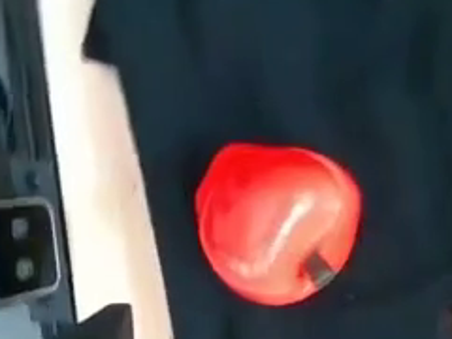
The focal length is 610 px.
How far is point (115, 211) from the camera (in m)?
0.281
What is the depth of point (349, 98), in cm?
23.1
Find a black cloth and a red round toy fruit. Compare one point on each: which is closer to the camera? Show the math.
Black cloth: pixel (296, 17), depth ~ 23.2 cm
Red round toy fruit: pixel (275, 196), depth ~ 20.3 cm
Depths: 20.3 < 23.2
Closer: red round toy fruit
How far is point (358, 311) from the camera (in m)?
0.237
